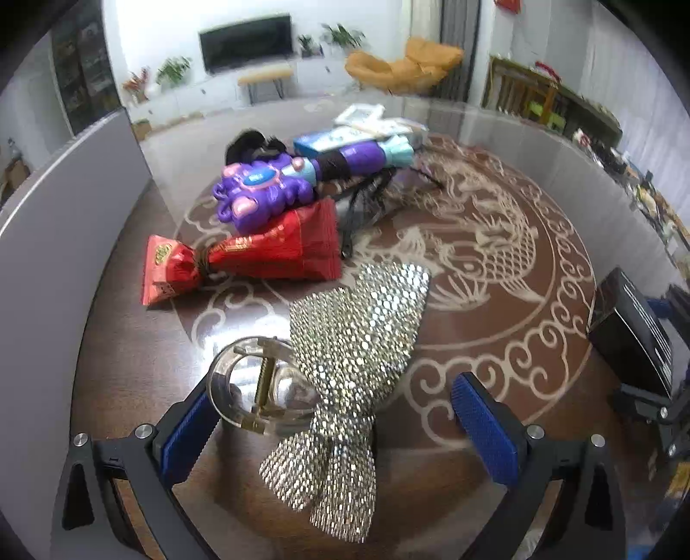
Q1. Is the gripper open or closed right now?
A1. The gripper is open, with a gap between its two jaws.

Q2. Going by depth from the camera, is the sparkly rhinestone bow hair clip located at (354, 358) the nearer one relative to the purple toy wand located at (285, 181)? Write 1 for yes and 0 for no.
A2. 1

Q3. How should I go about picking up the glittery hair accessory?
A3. Grip it gently around its narrow middle so the sparkly stones and the clear plastic claw aren't damaged.

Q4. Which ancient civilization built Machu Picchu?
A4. The Inca

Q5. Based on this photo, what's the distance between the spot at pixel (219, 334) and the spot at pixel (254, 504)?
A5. 87 millimetres

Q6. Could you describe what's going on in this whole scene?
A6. A gripper with blue pads is positioned over a shiny brown table decorated with a pale fish design, where a sparkly bow hair clip, a red packet, a purple toy and other small items are laid out. Behind the table is a bright living room with a wall-mounted TV, green plants and an orange-tan lounge chair.

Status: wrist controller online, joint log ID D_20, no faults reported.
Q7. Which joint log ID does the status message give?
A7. D_20

